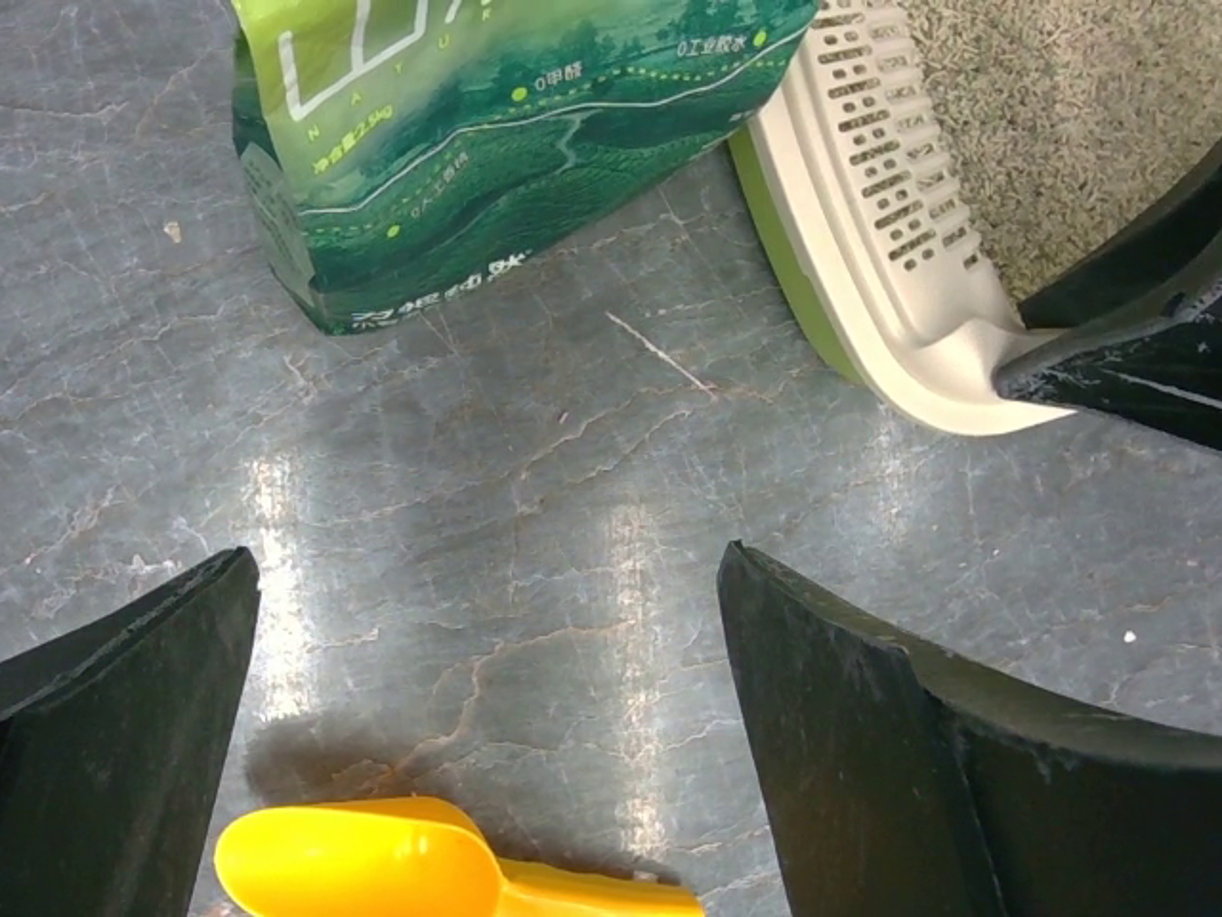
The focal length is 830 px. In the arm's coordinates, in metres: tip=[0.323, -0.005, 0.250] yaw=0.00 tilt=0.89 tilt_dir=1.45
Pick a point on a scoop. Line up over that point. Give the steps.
Scoop: at (386, 858)
Where the gripper would land: (419, 502)
Offset right in the image ≈ -0.016 m
Offset up in the image ≈ -0.153 m
Image right, in the arm's axes = (cos(yaw), sin(yaw)) = (cos(0.00), sin(0.00)) = (1.000, 0.000)
Image up, in the arm's axes = (-sin(yaw), cos(yaw)) = (0.000, 1.000)
Move = offset right * image right + offset up * image up = -0.016 * (1.000, 0.000) + (-0.153) * (0.000, 1.000) = (-0.016, -0.153) m
Target = tip + move = (0.323, -0.005) + (-0.016, -0.153) = (0.307, -0.158) m
Length of the move = sqrt((-0.016)^2 + (-0.153)^2) = 0.154 m
Already lined up (within 0.02 m)? 0.154 >= 0.02, so no
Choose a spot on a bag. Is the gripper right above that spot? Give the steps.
Bag: at (453, 125)
Where the gripper would land: (419, 502)
Offset right in the image ≈ 0.003 m
Offset up in the image ≈ 0.118 m
Image right, in the arm's axes = (cos(yaw), sin(yaw)) = (cos(0.00), sin(0.00)) = (1.000, 0.000)
Image up, in the arm's axes = (-sin(yaw), cos(yaw)) = (0.000, 1.000)
Move = offset right * image right + offset up * image up = 0.003 * (1.000, 0.000) + 0.118 * (0.000, 1.000) = (0.003, 0.118) m
Target = tip + move = (0.323, -0.005) + (0.003, 0.118) = (0.326, 0.113) m
Length of the move = sqrt(0.003^2 + 0.118^2) = 0.118 m
Lined up (within 0.02 m)? 0.118 >= 0.02, so no
